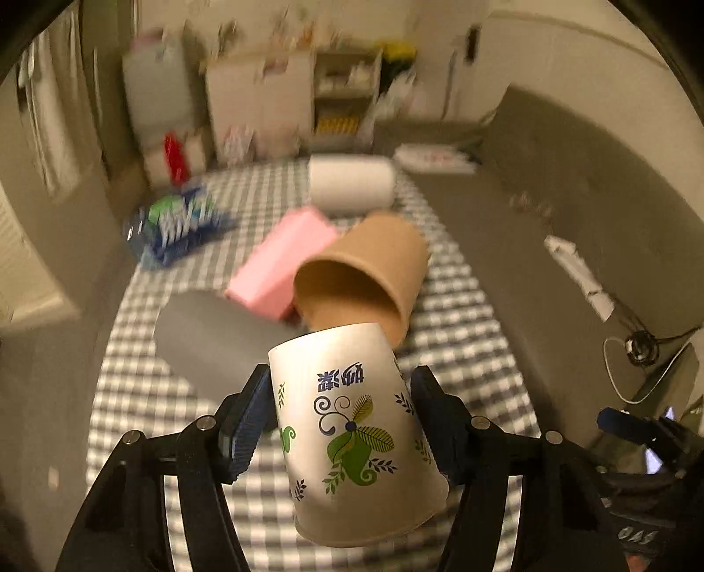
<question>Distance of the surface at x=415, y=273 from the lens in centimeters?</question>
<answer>17.5 centimetres</answer>
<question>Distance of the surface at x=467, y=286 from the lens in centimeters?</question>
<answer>26.1 centimetres</answer>
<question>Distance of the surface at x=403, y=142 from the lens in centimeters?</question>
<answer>97.6 centimetres</answer>
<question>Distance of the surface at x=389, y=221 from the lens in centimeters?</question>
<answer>20.6 centimetres</answer>
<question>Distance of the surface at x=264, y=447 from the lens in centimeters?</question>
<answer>16.3 centimetres</answer>
